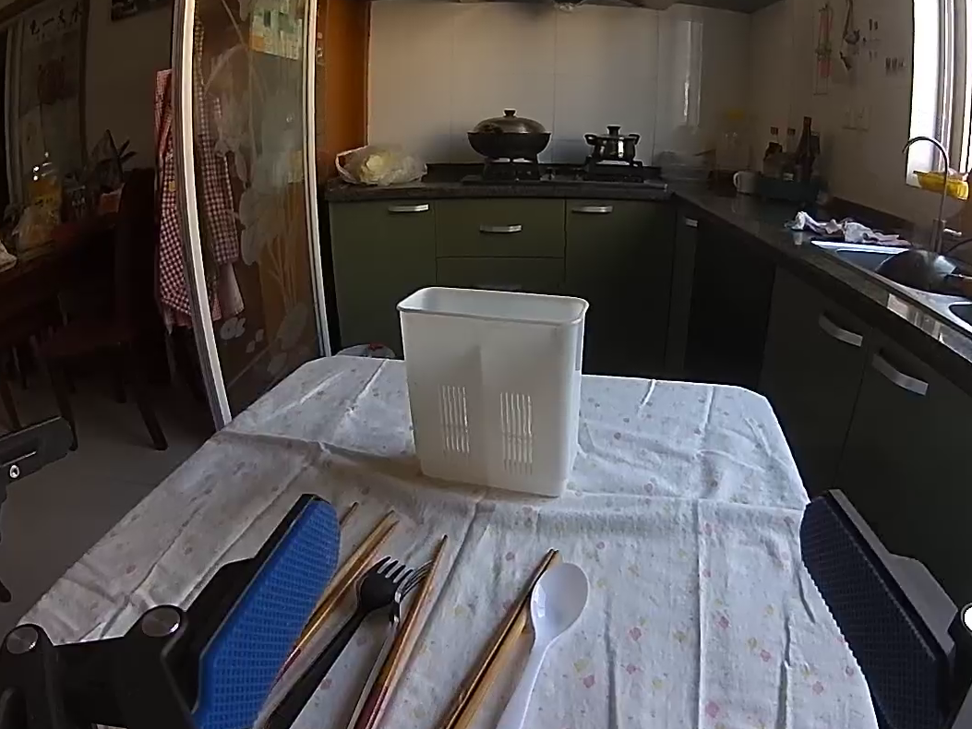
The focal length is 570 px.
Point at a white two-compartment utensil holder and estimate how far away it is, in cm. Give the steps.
Position in the image: (492, 388)
Edges: (406, 384), (581, 398)
Size in the image = sqrt((581 - 406)^2 + (398 - 384)^2) = 176 px
Physical size ≈ 14.3 cm
Distance = focal length * physical size / size in the image = 570 * 14.3 / 176 = 46.3 cm
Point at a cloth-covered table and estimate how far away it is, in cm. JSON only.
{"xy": [661, 661], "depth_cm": 30.8}
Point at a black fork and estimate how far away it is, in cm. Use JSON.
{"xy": [347, 638], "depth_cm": 30.9}
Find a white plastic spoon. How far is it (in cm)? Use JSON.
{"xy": [536, 661], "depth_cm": 30.3}
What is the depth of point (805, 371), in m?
1.02
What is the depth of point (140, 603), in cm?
29.7
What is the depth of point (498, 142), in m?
2.04
